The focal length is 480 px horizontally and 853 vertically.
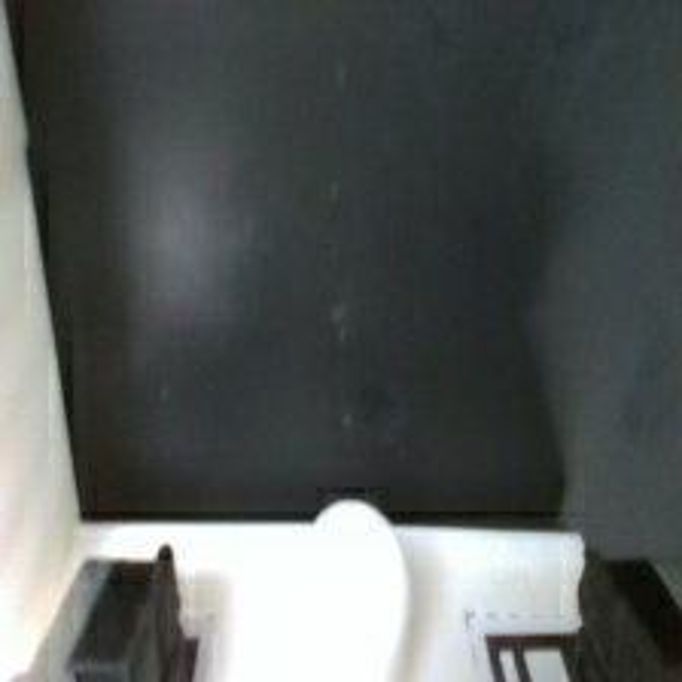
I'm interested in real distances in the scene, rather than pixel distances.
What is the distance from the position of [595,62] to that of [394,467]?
0.06 m

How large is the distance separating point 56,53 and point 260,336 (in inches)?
1.71

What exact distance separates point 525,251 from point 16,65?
0.300ft

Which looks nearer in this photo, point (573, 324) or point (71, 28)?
point (71, 28)

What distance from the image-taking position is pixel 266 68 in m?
0.08

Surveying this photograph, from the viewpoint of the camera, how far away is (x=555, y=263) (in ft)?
0.31

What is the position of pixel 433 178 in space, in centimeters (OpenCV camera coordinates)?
(1.6, -1.6, 8.8)

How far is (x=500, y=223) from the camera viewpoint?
0.09 meters

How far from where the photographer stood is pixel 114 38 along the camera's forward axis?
7.8cm

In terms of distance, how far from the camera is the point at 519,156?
0.09 metres

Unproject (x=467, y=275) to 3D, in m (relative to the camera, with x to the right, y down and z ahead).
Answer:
(0.024, -0.007, 0.095)

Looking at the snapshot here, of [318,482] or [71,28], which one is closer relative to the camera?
[71,28]

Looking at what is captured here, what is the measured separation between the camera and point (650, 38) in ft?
0.27

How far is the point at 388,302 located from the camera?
9.6 cm

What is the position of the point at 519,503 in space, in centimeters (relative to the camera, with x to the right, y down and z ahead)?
(4.1, 2.2, 11.4)

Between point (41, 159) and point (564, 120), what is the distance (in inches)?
3.63

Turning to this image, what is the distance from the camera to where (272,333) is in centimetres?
9.6

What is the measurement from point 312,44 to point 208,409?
0.155ft

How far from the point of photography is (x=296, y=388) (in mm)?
100

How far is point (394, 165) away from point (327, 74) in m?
0.01
